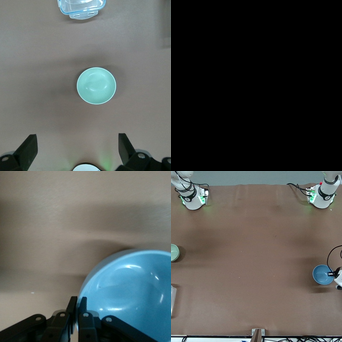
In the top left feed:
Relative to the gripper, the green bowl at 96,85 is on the right.
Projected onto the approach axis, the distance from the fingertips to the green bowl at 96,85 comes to 35.4 centimetres.
